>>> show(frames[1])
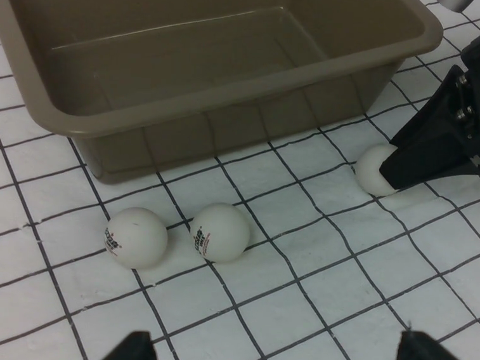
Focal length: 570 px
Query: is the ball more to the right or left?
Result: Left
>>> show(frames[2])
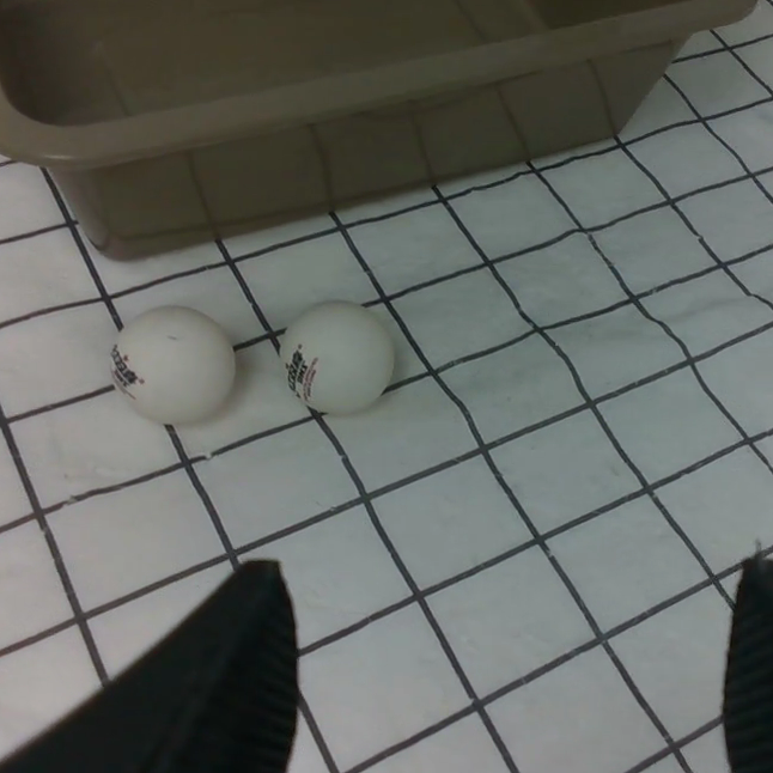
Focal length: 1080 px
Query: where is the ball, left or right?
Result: Left
